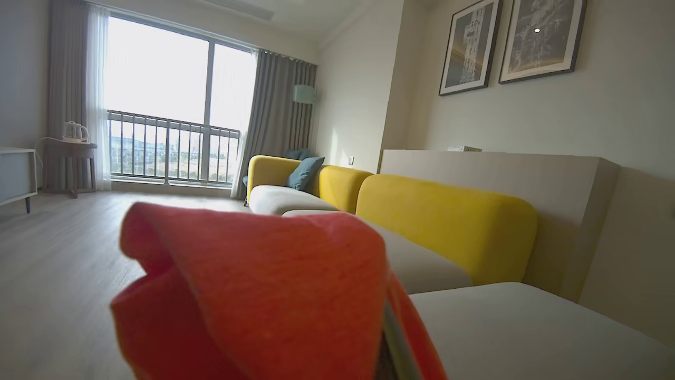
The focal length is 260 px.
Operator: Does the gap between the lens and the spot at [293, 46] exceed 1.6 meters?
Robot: yep
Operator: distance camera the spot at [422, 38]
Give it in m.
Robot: 2.30 meters
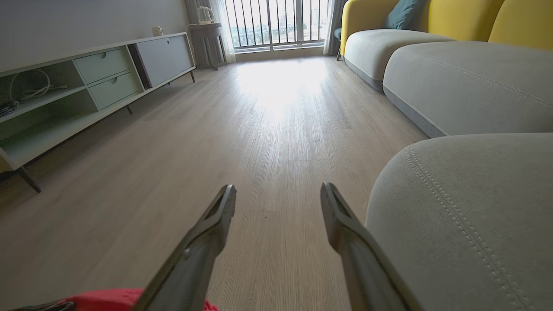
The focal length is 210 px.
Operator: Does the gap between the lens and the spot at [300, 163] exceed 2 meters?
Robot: nope
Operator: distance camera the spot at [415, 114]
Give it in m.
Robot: 1.03 meters
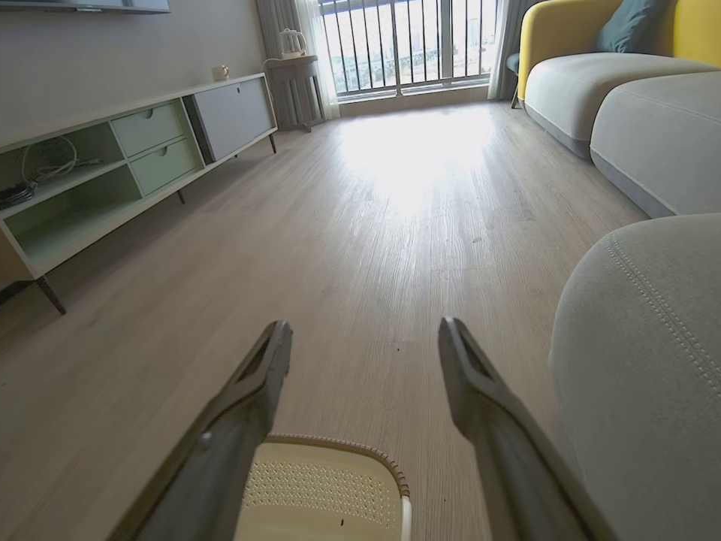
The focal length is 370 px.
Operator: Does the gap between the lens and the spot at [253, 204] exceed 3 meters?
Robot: nope
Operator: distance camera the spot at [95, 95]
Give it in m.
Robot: 1.64 meters
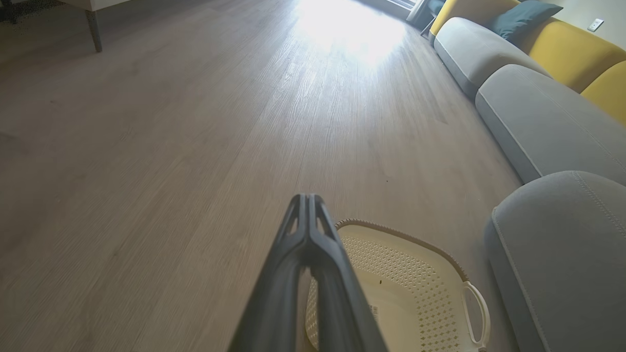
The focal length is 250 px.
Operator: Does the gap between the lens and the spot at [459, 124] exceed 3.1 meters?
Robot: nope
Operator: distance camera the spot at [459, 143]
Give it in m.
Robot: 1.23 meters
